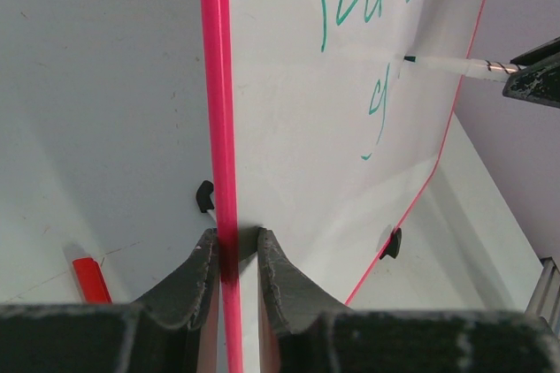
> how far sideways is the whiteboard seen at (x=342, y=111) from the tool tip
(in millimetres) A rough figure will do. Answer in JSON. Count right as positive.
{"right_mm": 47}
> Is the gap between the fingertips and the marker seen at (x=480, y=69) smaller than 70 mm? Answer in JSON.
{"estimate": false}
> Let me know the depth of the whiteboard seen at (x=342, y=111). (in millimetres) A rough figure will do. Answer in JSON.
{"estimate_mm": 176}
